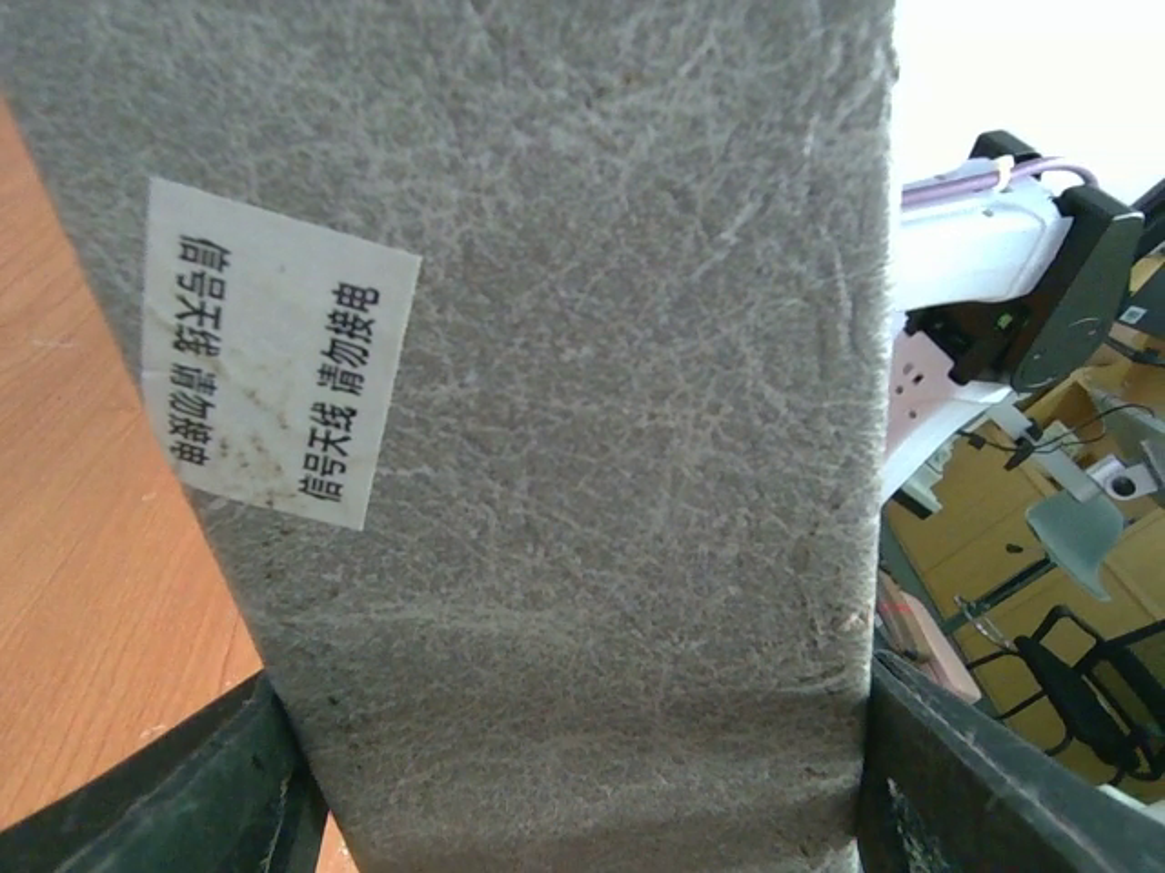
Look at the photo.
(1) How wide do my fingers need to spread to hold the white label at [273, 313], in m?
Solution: 0.02 m
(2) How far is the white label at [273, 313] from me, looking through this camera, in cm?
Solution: 6 cm
